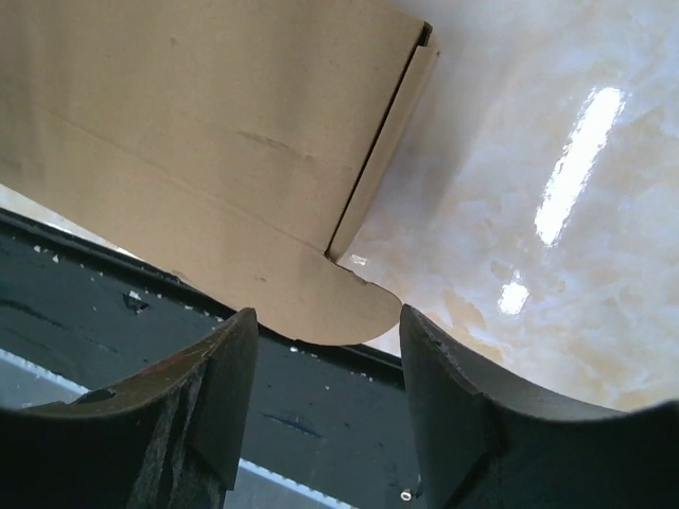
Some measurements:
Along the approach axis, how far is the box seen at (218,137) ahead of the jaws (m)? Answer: 0.063 m
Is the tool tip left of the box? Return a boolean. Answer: false
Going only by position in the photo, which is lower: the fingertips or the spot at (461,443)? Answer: the spot at (461,443)
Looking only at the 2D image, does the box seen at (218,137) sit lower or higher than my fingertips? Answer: higher
